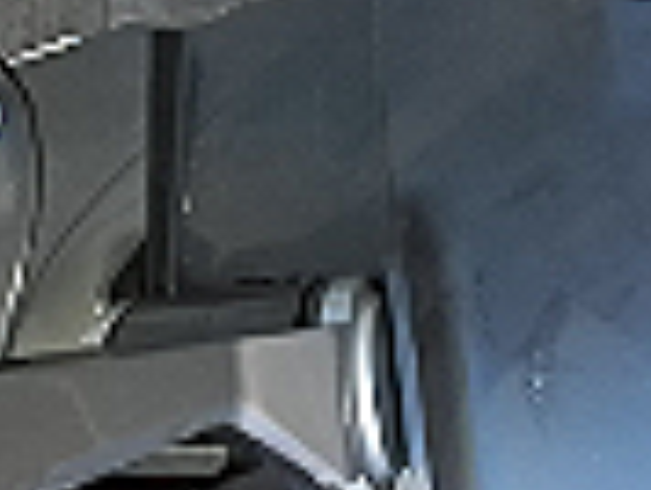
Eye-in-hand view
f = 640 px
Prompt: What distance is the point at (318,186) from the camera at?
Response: I'd estimate 46.7 centimetres.

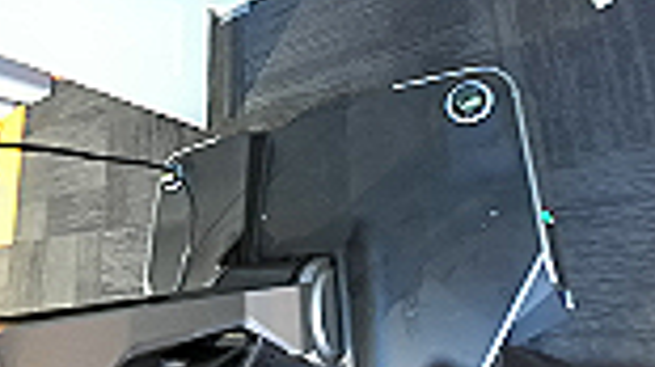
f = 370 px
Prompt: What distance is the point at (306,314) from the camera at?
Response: I'd estimate 40.4 centimetres.

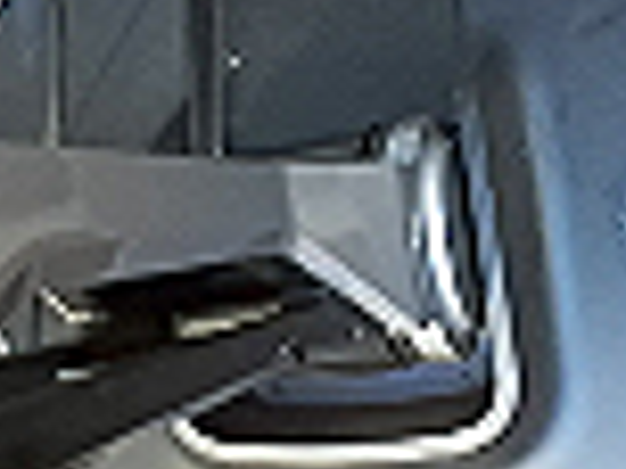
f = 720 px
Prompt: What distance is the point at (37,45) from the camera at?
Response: I'd estimate 56.8 centimetres.

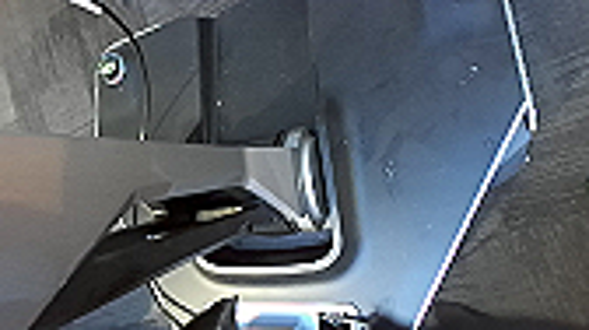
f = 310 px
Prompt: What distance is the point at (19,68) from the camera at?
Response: I'd estimate 102.8 centimetres.

